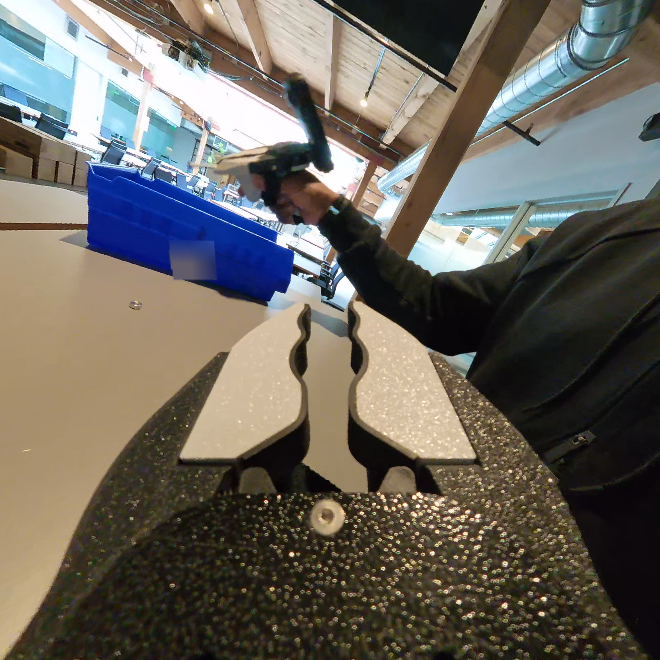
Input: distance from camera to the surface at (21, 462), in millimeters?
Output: Around 134 mm.
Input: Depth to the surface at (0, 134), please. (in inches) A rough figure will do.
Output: It's about 70 in away.
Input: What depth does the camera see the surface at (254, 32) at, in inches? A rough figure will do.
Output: I'd estimate 156 in.
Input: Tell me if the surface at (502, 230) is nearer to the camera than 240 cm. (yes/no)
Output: no
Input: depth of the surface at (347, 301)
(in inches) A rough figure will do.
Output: Looks like 181 in.
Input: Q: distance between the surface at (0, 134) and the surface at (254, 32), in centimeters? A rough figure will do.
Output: Roughly 385 cm.
